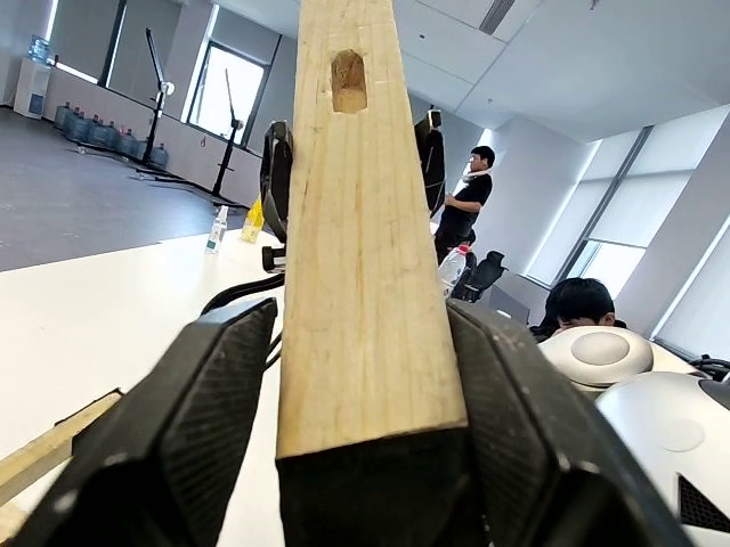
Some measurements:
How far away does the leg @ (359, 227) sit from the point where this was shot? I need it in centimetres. 9.7 centimetres
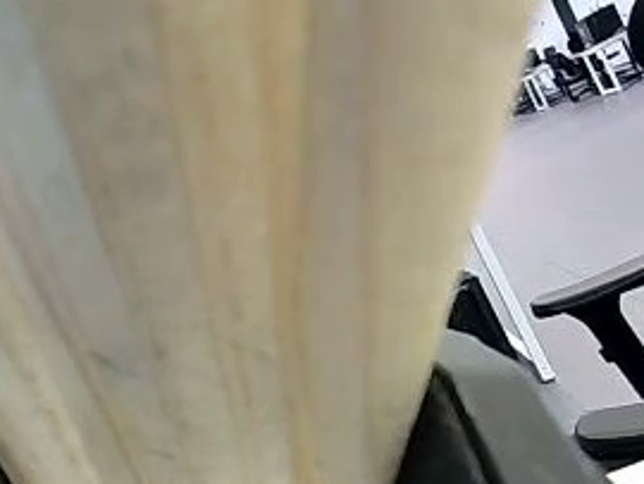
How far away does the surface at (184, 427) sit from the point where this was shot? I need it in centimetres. 6.6 centimetres
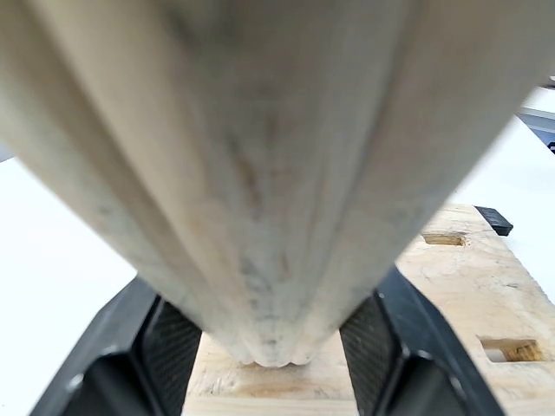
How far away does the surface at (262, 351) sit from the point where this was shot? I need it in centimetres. 8.2 centimetres
